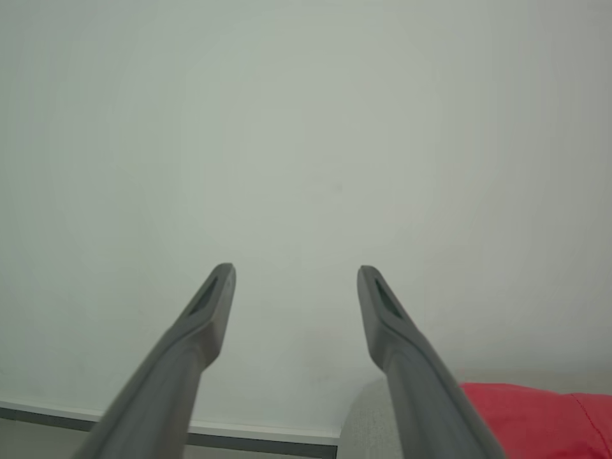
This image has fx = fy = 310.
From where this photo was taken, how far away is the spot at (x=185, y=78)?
518 millimetres
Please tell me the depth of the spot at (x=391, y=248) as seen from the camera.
530 millimetres
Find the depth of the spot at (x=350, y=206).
525 millimetres
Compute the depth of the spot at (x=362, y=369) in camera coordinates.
590 millimetres
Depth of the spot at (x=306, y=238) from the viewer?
547 millimetres
